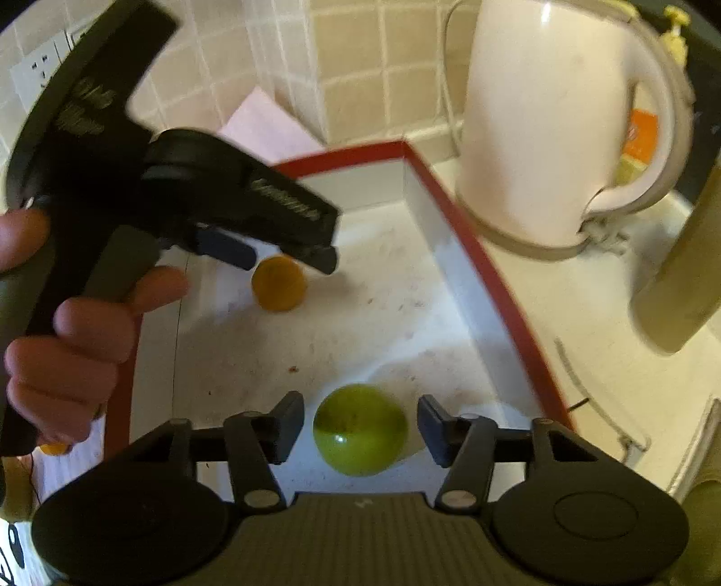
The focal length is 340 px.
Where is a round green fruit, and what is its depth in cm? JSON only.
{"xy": [359, 426], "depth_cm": 14.8}
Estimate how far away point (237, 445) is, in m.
0.076
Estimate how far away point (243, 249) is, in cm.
22.9
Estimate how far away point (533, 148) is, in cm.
21.0
